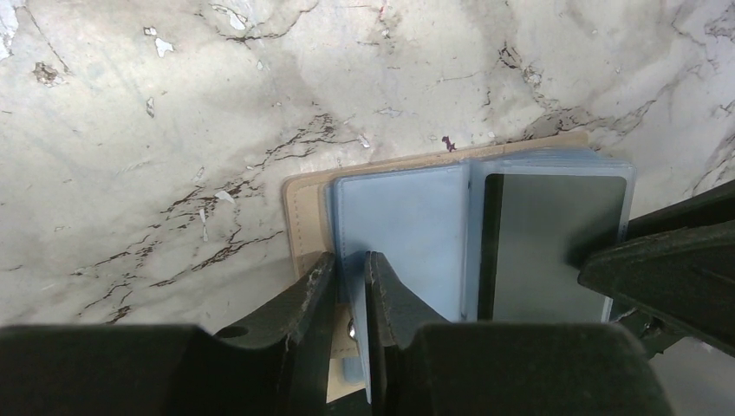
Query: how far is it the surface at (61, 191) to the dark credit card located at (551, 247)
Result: Close to 18 centimetres.
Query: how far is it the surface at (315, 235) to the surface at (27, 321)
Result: Close to 9 centimetres.
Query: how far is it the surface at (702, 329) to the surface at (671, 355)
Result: Close to 24 centimetres.
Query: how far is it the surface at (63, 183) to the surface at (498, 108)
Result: Close to 16 centimetres.
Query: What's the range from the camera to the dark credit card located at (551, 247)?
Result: 16 centimetres or so.
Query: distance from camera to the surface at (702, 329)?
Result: That's 13 centimetres.
